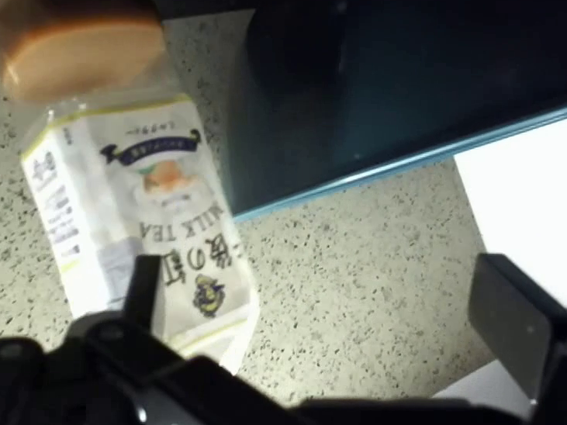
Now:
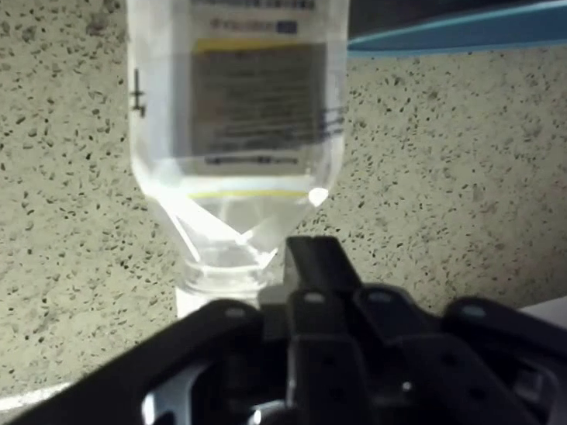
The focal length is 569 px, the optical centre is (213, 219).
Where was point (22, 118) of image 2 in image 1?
[10, 319]
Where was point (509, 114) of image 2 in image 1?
[390, 228]
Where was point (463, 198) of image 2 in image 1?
[376, 301]
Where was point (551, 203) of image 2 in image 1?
[448, 288]
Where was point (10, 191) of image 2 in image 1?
hidden
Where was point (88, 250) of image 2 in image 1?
hidden
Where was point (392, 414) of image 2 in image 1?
on the gripper
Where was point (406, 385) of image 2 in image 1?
on the gripper
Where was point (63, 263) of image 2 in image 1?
out of view
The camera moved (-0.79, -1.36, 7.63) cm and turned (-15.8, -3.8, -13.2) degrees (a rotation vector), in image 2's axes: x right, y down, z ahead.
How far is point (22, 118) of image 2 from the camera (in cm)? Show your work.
Same point in image 1: (10, 319)
Lens distortion: small
Corrected for the turn = (10, 319) rotated by (15.8, 3.8, 13.2) degrees = (52, 118)
Parallax in x = 52 − 22 = 30 px
Pixels from centre = 52 − 213 = -161 px
Depth = (focal length × move right − pixels from centre × move ahead) ÷ parallax = (569 × (-0.79) − (-161) × 7.63) ÷ 30 = (-449.51 − (-1228.43)) ÷ 30 = 778.92 ÷ 30 = 26.0 cm
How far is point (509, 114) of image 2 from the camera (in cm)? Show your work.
Same point in image 1: (390, 228)
Lens distortion: small
Corrected for the turn = (390, 228) rotated by (15.8, 3.8, 13.2) degrees = (449, 115)
Parallax in x = 449 − 509 = -60 px
Pixels from centre = 449 − 213 = 236 px
Depth = (focal length × move right − pixels from centre × move ahead) ÷ parallax = (569 × (-0.79) − 236 × 7.63) ÷ (-60) = (-449.51 − 1800.68) ÷ (-60) = -2250.19 ÷ (-60) = 37.5 cm
